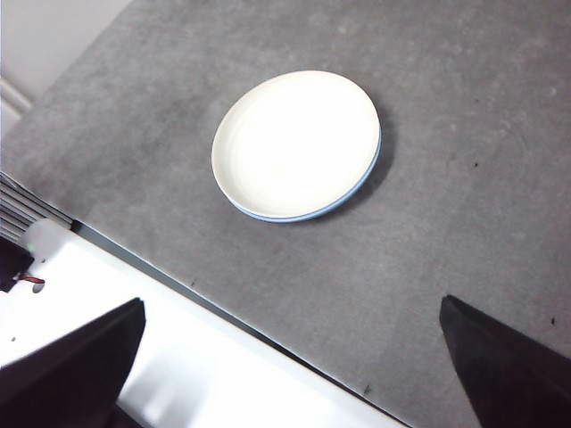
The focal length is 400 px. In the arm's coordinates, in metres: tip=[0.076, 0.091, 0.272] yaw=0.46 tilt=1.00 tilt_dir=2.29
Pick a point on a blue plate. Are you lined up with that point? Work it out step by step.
Blue plate: pixel (357, 183)
Where the gripper would land if lowered straight down: (407, 417)
Offset right in the image ~ -0.015 m
Offset up in the image ~ 0.215 m
Image right, in the arm's axes = (cos(yaw), sin(yaw)) = (cos(0.46), sin(0.46)) = (0.896, 0.444)
Image up, in the arm's axes = (-sin(yaw), cos(yaw)) = (-0.444, 0.896)
Move = offset right * image right + offset up * image up = -0.015 * (0.896, 0.444) + 0.215 * (-0.444, 0.896) = (-0.109, 0.186) m
Target = tip + move = (0.076, 0.091) + (-0.109, 0.186) = (-0.033, 0.277) m
Distance to move = sqrt((-0.109)**2 + 0.186**2) = 0.216 m
Lined up (within 0.02 m)? 0.216 >= 0.02, so no
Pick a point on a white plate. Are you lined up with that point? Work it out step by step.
White plate: pixel (294, 144)
Where the gripper would land if lowered straight down: (407, 417)
Offset right in the image ~ -0.089 m
Offset up in the image ~ 0.303 m
Image right, in the arm's axes = (cos(yaw), sin(yaw)) = (cos(0.46), sin(0.46)) = (0.896, 0.444)
Image up, in the arm's axes = (-sin(yaw), cos(yaw)) = (-0.444, 0.896)
Move = offset right * image right + offset up * image up = -0.089 * (0.896, 0.444) + 0.303 * (-0.444, 0.896) = (-0.214, 0.232) m
Target = tip + move = (0.076, 0.091) + (-0.214, 0.232) = (-0.138, 0.323) m
Distance to move = sqrt((-0.214)**2 + 0.232**2) = 0.316 m
Lined up (within 0.02 m)? 0.316 >= 0.02, so no
